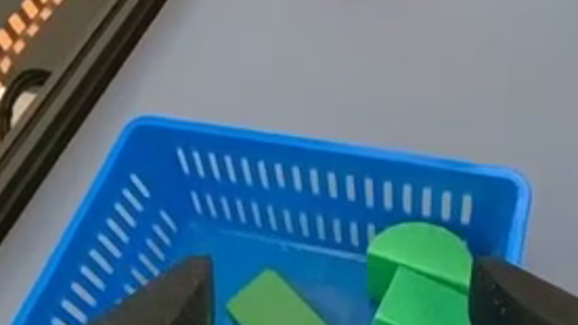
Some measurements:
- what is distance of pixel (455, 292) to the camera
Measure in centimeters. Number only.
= 22.8
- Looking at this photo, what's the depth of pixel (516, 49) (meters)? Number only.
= 0.335
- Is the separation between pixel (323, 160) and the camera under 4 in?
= No.
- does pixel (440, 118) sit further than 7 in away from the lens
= Yes.
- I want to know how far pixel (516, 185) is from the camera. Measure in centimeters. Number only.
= 22.0
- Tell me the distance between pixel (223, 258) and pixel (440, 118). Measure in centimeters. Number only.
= 12.0
